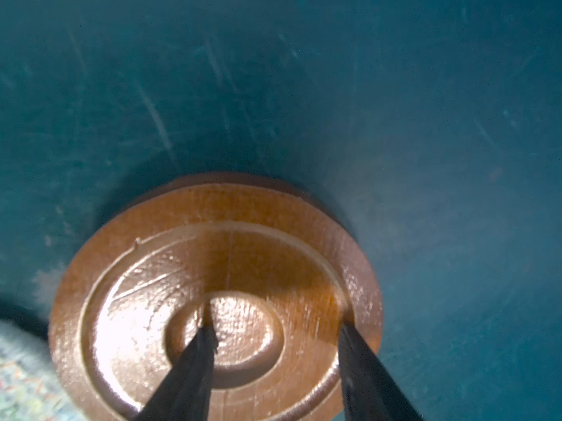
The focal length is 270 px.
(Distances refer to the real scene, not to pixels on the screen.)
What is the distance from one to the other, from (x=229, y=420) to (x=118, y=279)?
6.6 centimetres

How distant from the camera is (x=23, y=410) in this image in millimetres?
98

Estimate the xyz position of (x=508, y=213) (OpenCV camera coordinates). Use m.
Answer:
(0.086, 0.001, 0.104)

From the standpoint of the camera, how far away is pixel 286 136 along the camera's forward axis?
0.080 metres

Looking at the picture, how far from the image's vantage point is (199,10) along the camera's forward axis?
0.064 meters

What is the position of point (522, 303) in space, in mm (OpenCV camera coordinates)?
(105, 38, 124)

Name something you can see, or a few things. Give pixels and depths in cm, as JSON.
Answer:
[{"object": "wooden coaster", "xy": [144, 298], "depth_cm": 8.2}]

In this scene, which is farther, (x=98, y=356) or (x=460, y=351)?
(x=460, y=351)

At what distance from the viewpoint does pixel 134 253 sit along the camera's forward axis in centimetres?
7.6

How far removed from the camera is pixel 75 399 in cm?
9.3

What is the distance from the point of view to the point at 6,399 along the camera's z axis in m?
0.095

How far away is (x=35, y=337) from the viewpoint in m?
0.092

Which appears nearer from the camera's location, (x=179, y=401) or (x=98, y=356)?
(x=179, y=401)

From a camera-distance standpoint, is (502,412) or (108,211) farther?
(502,412)

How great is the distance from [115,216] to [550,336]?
0.194m

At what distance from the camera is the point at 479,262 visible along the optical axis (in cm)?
11.1

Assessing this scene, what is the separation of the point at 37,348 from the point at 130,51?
99 mm

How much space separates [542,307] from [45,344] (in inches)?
7.96
